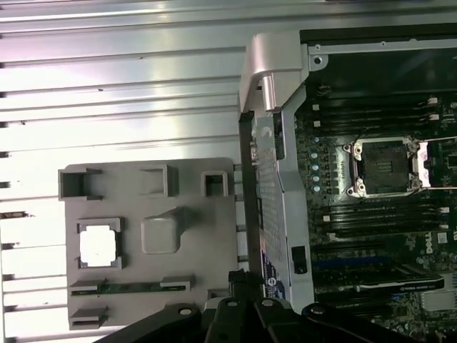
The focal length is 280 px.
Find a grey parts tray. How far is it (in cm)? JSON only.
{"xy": [154, 223], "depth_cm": 22.4}
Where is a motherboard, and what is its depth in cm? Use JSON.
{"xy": [378, 156], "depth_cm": 35.6}
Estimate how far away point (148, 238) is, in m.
0.223
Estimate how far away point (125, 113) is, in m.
0.373
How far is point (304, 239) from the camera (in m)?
0.202
